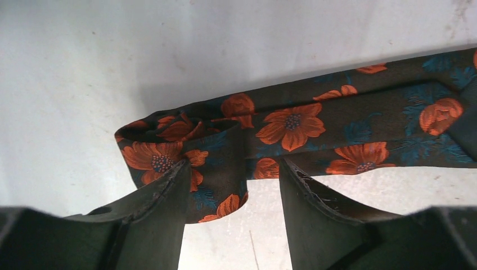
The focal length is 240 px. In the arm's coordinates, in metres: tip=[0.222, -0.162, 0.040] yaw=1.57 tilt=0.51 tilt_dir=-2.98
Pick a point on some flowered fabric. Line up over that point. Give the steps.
Flowered fabric: at (355, 121)
Spot straight below the gripper: (236, 164)
Offset right in the picture ≈ 0.075 m
Offset up in the picture ≈ 0.023 m
Picture right, in the arm's axes = (cos(yaw), sin(yaw)) = (cos(1.57), sin(1.57)) = (0.001, 1.000)
Picture up, in the arm's axes = (-sin(yaw), cos(yaw)) = (-1.000, 0.001)
Move = offset right × picture right + offset up × picture up = 0.075 × (0.001, 1.000) + 0.023 × (-1.000, 0.001) = (-0.023, 0.075) m
Target = tip + move = (0.222, -0.162) + (-0.023, 0.075) = (0.199, -0.087) m
Distance to move = √((-0.023)² + 0.075²) = 0.078 m
Already lined up (within 0.02 m)? 0.078 ≥ 0.02, so no
